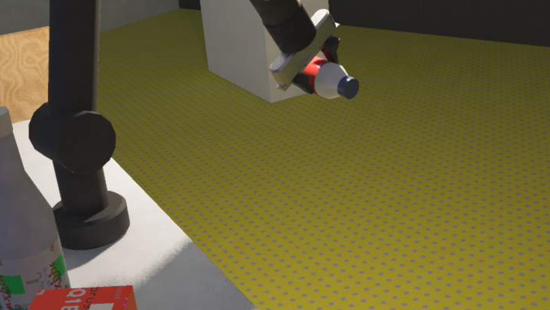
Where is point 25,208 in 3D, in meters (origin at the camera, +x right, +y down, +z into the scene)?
(-0.200, 0.043, 0.577)

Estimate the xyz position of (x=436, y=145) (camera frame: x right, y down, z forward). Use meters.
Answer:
(0.590, -0.034, 2.656)

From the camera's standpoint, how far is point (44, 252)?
0.592 m

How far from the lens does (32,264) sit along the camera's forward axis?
58.8cm

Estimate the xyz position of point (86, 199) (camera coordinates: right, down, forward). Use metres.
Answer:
(-0.212, 0.050, 0.812)

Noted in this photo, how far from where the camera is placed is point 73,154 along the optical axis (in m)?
0.772

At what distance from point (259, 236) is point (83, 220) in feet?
4.497

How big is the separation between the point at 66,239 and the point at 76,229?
0.021 metres

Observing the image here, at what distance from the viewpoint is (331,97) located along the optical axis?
3.400 ft

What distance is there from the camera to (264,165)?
2621 millimetres

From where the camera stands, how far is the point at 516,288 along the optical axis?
1813 millimetres

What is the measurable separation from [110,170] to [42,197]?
423 mm

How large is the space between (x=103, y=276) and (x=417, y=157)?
1.944 metres

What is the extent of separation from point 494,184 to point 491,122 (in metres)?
0.539

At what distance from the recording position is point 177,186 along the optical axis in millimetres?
2521

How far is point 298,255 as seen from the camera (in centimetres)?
204.1

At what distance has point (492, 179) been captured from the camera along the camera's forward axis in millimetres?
2370
